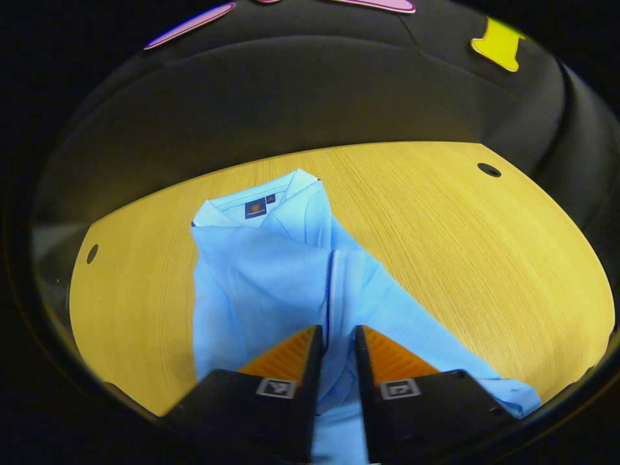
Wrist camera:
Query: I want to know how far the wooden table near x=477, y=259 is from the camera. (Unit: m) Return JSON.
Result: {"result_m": 0.162}
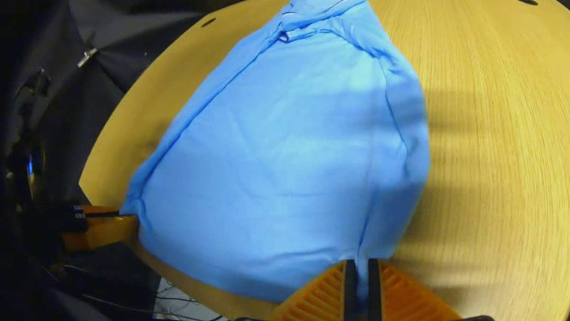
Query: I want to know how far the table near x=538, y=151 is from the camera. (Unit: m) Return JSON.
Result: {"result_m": 0.102}
